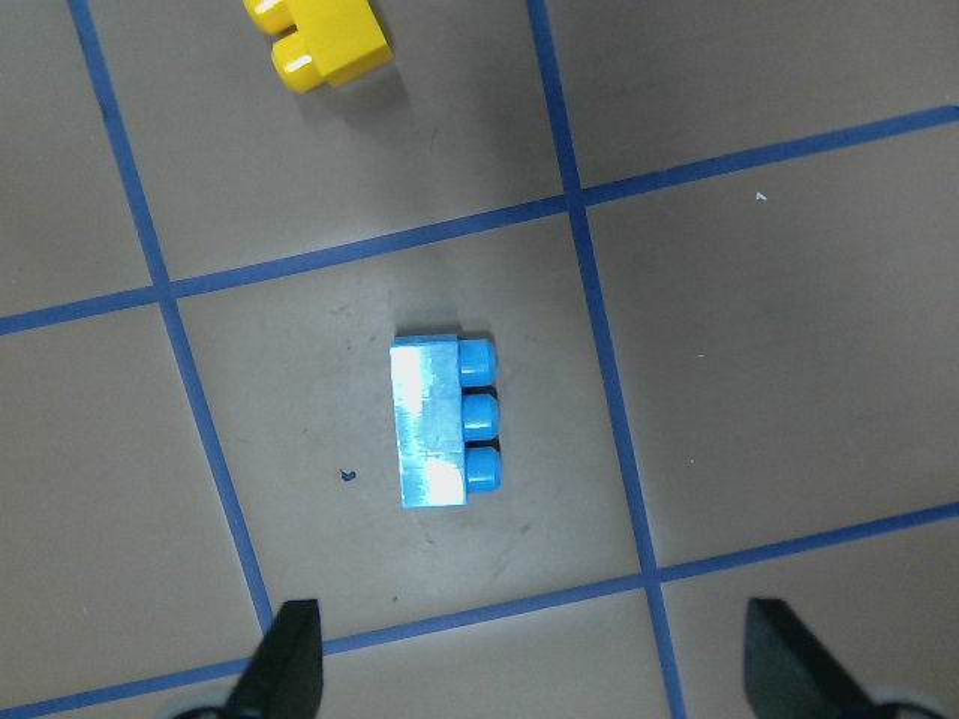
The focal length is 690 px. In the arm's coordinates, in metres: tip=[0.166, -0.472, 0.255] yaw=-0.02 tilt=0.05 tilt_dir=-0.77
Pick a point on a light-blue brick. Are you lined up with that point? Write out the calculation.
Light-blue brick: at (441, 421)
Where the gripper would land: (494, 403)
Offset right in the picture ≈ -0.030 m
Offset up in the picture ≈ -0.008 m
Picture right, in the arm's axes = (cos(yaw), sin(yaw)) = (cos(-0.02), sin(-0.02)) = (1.000, -0.020)
Picture up, in the arm's axes = (-sin(yaw), cos(yaw)) = (0.020, 1.000)
Move = offset right × picture right + offset up × picture up = -0.030 × (1.000, -0.020) + (-0.008) × (0.020, 1.000) = (-0.030, -0.007) m
Goal = tip + move = (0.166, -0.472) + (-0.030, -0.007) = (0.136, -0.479) m
Length of the move = √((-0.030)² + (-0.007)²) = 0.031 m
Lined up (within 0.02 m)? 0.031 ≥ 0.02, so no
